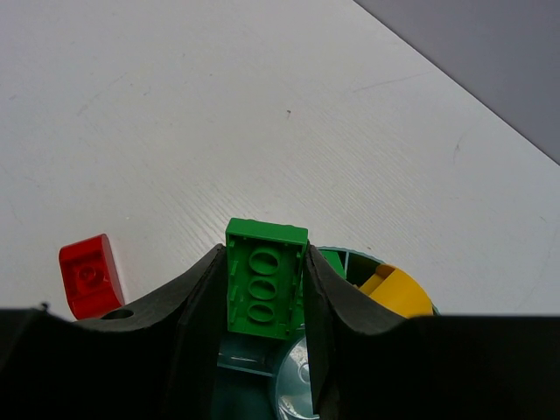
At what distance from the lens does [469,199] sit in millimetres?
327

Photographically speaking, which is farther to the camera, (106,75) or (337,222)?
(106,75)

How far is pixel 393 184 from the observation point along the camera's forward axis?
0.32 metres

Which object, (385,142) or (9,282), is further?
(385,142)

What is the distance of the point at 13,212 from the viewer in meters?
0.28

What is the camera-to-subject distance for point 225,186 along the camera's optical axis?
0.31 m

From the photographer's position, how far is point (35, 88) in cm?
32.4

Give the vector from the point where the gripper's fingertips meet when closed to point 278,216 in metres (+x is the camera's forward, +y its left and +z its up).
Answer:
(0.154, -0.005, 0.015)

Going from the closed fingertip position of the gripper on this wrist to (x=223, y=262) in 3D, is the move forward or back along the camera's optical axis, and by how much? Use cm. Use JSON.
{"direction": "back", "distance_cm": 2.4}

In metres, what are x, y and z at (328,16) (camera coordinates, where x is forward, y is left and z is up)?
(0.388, -0.055, 0.227)

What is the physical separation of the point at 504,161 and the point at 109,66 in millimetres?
409

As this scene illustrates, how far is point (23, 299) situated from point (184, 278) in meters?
0.24

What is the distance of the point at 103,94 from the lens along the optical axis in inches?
12.91

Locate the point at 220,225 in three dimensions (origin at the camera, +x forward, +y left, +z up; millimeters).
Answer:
(296, 51, -9)

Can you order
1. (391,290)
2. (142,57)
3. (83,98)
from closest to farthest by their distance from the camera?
(391,290)
(83,98)
(142,57)

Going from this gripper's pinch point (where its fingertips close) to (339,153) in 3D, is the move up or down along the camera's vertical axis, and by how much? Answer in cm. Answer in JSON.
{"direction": "up", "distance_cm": 7.6}

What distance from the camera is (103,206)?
29.2 cm

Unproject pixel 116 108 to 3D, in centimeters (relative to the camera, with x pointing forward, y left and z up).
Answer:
(32.4, 15.6, 10.1)

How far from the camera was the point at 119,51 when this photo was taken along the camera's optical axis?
0.35 metres

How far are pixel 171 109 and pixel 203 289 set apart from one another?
0.909 ft

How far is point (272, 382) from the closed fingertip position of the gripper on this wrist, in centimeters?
6.9

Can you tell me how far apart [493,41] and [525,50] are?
0.03 meters

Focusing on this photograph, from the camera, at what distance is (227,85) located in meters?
0.34

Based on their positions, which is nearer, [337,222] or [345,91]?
[337,222]

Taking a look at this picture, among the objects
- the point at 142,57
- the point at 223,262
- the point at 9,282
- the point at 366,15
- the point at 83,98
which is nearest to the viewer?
the point at 223,262

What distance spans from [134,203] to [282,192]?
0.424ft

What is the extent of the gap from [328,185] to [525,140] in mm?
222
